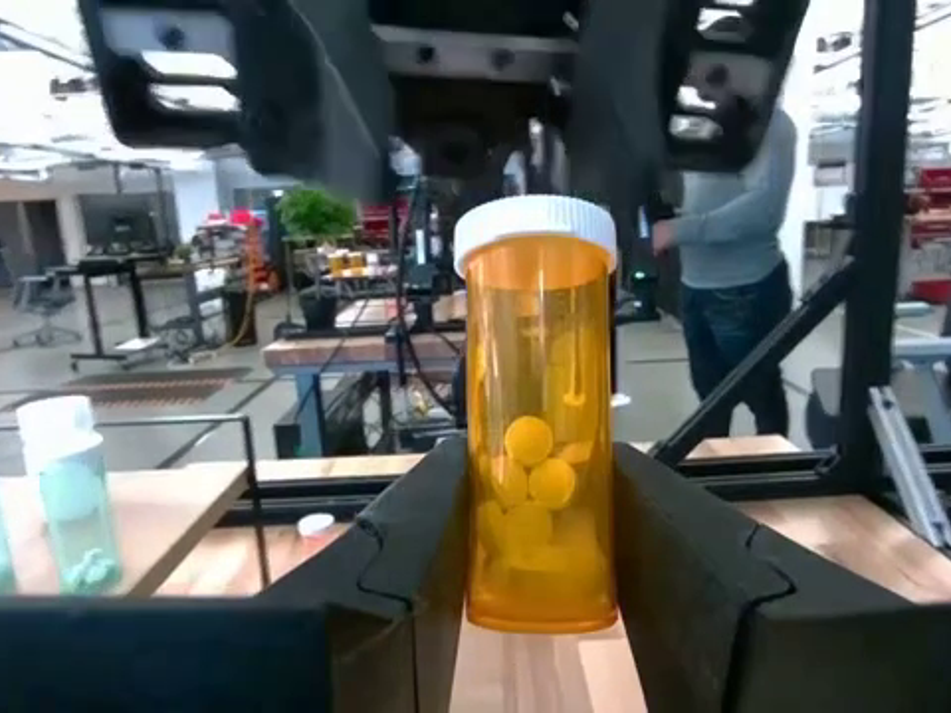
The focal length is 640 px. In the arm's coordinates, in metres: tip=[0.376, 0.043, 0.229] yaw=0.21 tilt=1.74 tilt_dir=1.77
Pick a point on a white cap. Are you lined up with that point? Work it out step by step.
White cap: at (516, 216)
Going straight down, the gripper lands at: (547, 473)
Gap right in the picture ≈ -0.003 m
Gap up in the picture ≈ -0.004 m
Picture right, in the arm's axes = (cos(yaw), sin(yaw)) = (cos(0.21), sin(0.21)) = (0.978, 0.208)
Picture up, in the arm's axes = (-sin(yaw), cos(yaw)) = (-0.208, 0.978)
Move = gap right × picture right + gap up × picture up = -0.003 × (0.978, 0.208) + (-0.004) × (-0.208, 0.978) = (-0.002, -0.005) m
New position = tip + move = (0.376, 0.043) + (-0.002, -0.005) = (0.374, 0.038) m
Length of the move = √((-0.002)² + (-0.005)²) = 0.005 m
Lined up (within 0.02 m)? 0.005 < 0.02, so yes
